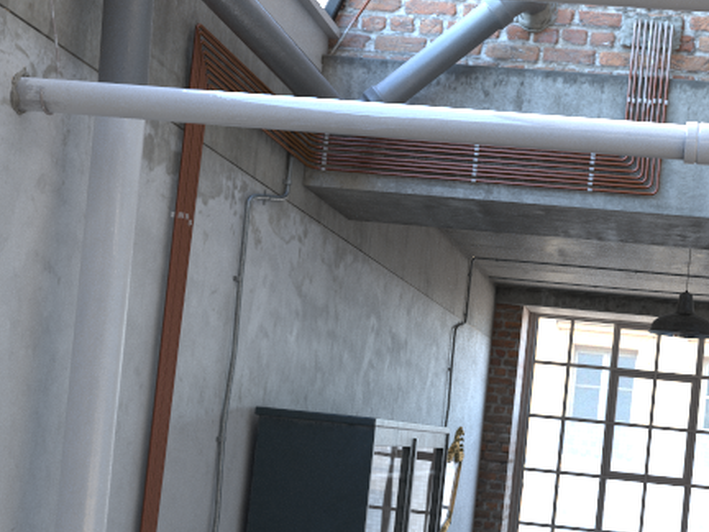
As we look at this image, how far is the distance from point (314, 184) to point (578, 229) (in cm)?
148

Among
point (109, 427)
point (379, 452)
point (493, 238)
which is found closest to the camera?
point (109, 427)

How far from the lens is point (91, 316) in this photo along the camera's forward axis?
4.39 m

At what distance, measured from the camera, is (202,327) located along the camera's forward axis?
19.8 ft

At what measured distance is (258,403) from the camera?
692 cm

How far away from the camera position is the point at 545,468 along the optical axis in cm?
1595

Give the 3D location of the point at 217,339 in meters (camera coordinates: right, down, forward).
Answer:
(-0.58, 0.31, 6.24)

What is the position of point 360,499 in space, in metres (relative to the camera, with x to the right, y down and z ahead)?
(0.03, 1.07, 6.60)

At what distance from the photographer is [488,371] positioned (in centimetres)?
1540

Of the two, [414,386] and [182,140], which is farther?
[414,386]

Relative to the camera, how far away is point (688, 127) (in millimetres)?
3860

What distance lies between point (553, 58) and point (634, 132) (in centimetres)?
351

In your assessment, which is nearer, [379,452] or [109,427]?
[109,427]

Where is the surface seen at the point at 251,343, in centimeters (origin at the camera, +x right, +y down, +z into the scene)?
(-47, 36, 674)

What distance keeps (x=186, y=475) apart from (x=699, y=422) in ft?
35.2

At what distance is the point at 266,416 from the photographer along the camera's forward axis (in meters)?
6.75

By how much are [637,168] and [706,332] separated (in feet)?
11.5

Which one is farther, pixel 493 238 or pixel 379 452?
pixel 493 238

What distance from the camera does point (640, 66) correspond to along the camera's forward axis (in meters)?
7.10

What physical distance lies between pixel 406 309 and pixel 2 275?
6.33m

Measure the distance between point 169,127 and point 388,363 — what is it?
4.69 metres

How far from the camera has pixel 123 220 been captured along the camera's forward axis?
14.6 feet

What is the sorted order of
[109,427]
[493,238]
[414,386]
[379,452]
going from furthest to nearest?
1. [493,238]
2. [414,386]
3. [379,452]
4. [109,427]
